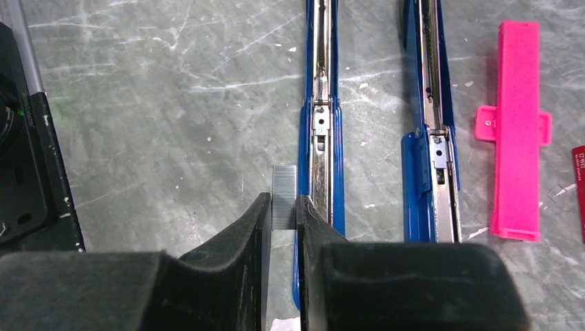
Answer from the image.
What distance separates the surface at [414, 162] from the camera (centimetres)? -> Estimated at 21.3 cm.
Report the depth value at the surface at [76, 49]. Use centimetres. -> Roughly 26.7 cm from the viewpoint.
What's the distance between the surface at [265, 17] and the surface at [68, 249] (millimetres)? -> Estimated: 244 mm.
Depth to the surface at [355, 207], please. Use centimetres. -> The depth is 21.8 cm.
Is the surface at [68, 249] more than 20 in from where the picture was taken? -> no
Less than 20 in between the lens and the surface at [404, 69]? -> yes
